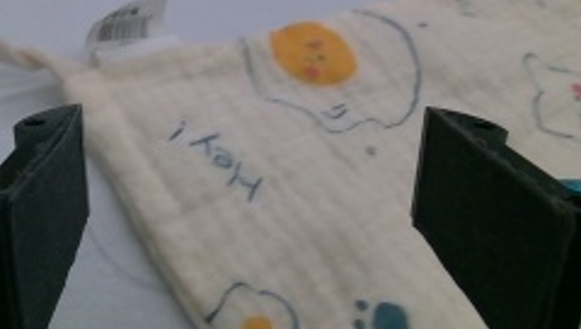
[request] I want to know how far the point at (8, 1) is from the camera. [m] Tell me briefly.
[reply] Around 0.174 metres.
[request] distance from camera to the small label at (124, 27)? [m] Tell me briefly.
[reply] It's roughly 0.184 metres from the lens.
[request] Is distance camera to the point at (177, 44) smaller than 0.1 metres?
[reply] No
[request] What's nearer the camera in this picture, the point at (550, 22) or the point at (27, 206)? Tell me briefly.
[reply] The point at (27, 206) is nearer.
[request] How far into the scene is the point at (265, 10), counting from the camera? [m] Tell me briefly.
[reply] It's roughly 0.220 metres from the lens.
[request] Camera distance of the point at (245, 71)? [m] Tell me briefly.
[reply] 0.195 metres from the camera.
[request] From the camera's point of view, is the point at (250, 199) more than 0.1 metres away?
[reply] Yes
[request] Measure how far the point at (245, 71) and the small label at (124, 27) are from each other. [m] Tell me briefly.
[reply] It comes to 0.048 metres.
